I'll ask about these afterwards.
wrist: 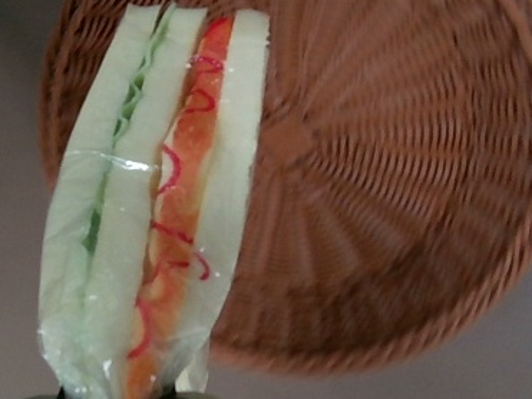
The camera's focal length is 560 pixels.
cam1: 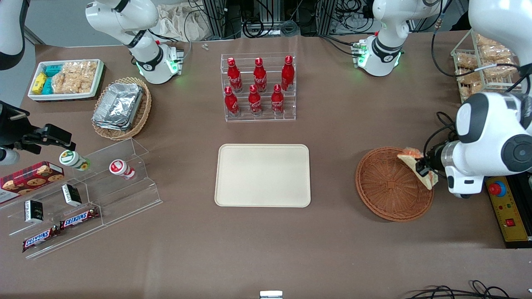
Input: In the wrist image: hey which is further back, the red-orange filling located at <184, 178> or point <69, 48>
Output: Point <69, 48>
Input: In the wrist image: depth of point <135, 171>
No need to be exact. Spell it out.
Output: Fifteen centimetres
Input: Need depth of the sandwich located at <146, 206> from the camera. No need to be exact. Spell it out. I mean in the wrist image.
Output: Fifteen centimetres
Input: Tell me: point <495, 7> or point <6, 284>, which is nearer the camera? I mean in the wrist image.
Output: Point <495, 7>
